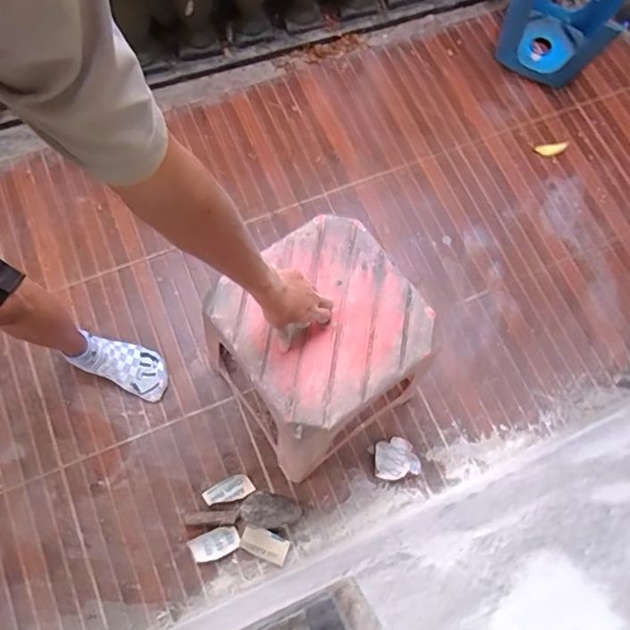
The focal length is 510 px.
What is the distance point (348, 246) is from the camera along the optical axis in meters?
0.779

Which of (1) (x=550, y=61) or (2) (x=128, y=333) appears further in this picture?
(1) (x=550, y=61)

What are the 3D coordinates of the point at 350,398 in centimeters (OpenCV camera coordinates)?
(4.9, 11.7, 70.9)

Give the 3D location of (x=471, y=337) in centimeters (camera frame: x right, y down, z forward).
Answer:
(37.8, 5.5, 122.2)

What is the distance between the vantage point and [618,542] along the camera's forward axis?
0.544 m

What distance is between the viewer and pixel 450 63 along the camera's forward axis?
4.760ft

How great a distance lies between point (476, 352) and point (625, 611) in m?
0.829

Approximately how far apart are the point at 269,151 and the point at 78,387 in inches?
29.65

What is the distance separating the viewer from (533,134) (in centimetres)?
139.1

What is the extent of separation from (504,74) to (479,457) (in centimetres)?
106.8

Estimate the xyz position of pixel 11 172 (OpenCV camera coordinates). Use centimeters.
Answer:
(-76.3, -35.7, 126.9)

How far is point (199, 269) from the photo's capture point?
1239mm

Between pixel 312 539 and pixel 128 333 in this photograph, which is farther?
pixel 128 333

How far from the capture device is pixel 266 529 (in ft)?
3.455

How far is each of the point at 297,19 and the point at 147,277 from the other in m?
0.826

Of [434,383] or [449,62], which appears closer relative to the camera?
[434,383]

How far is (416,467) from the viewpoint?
1.102 meters

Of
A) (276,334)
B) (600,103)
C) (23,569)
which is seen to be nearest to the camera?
(276,334)

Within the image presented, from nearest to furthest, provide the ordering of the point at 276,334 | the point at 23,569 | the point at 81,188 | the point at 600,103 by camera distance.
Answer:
the point at 276,334, the point at 23,569, the point at 81,188, the point at 600,103

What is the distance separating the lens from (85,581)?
3.370 ft

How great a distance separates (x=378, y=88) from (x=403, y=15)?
0.251 meters

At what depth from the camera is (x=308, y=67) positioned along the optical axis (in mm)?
1416

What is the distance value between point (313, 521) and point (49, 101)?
992 millimetres
